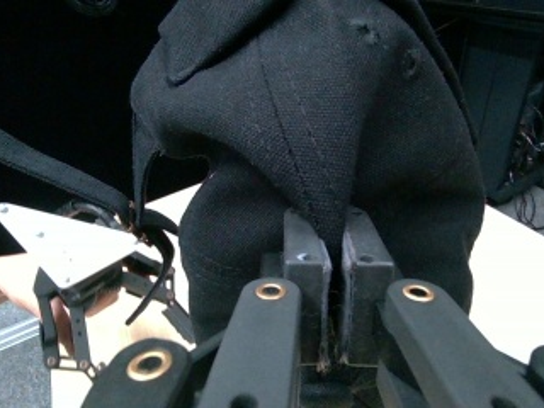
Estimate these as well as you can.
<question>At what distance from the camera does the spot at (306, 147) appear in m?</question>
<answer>Looks like 0.090 metres.</answer>
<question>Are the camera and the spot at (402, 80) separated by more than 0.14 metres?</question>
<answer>nope</answer>
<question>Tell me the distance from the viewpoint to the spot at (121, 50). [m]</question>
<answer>Somewhere near 1.070 metres.</answer>
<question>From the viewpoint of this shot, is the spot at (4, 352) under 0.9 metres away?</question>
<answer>nope</answer>
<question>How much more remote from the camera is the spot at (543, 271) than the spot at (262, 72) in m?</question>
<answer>by 0.338 metres</answer>
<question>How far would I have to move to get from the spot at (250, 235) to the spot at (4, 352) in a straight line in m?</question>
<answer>Best guess: 1.498 metres.</answer>
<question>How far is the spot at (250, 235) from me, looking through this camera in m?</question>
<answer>About 0.115 metres from the camera.</answer>
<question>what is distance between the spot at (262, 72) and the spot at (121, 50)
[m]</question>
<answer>That's roughly 1.141 metres.</answer>
